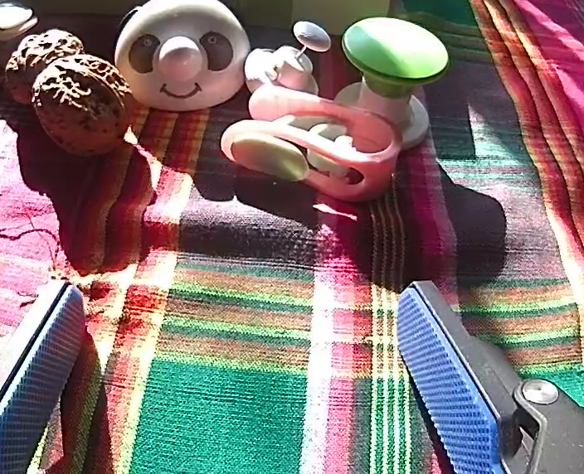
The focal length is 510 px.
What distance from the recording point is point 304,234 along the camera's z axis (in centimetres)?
13.9

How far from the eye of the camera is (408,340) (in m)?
0.115

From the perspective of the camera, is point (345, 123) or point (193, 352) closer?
point (193, 352)

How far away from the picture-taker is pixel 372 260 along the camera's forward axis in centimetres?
13.8

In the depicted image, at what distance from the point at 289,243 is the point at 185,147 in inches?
1.87

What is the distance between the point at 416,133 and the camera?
0.162 meters

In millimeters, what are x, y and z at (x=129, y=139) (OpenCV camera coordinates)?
(-52, -31, 156)

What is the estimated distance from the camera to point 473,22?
0.696 ft

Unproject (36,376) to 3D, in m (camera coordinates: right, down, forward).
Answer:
(-0.046, 0.028, 0.085)

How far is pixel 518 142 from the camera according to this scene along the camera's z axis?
169 millimetres

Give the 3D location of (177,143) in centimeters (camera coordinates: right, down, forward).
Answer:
(-3.6, -2.9, 15.6)

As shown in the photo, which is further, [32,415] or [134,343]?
[134,343]

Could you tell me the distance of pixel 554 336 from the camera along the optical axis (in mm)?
127

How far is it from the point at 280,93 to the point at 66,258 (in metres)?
0.079

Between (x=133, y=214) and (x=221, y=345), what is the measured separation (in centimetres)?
4.7

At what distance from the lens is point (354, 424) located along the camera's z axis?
0.112m

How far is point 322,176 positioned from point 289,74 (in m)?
0.036

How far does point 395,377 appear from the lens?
119 mm

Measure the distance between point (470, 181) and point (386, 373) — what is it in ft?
0.233

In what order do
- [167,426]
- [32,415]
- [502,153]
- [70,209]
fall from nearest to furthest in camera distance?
[32,415] → [167,426] → [70,209] → [502,153]

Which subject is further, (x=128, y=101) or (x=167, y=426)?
(x=128, y=101)

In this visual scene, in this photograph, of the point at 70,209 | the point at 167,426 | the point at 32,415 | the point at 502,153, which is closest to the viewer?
the point at 32,415

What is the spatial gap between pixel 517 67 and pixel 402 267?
118 millimetres
